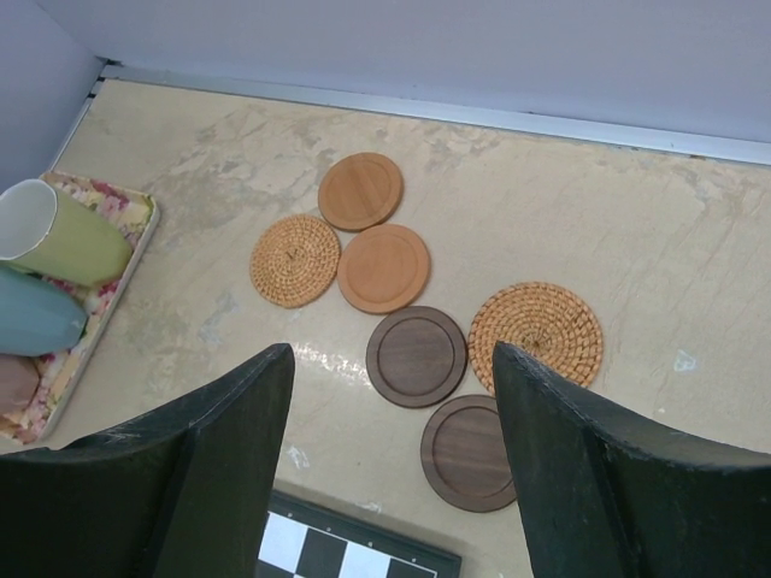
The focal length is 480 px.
Projected onto the approach axis, the distance from the fingertips to the tan wooden coaster at pixel [359, 192] comes to 0.308 m.
The distance from the fingertips to the pale green cup is 0.426 m.
The camera is separated from the woven coaster at pixel [542, 318] by 0.396 m.
Relative to the jaws, the side-to-side position of the tan wooden coaster at pixel [359, 192] is 0.035 m left.
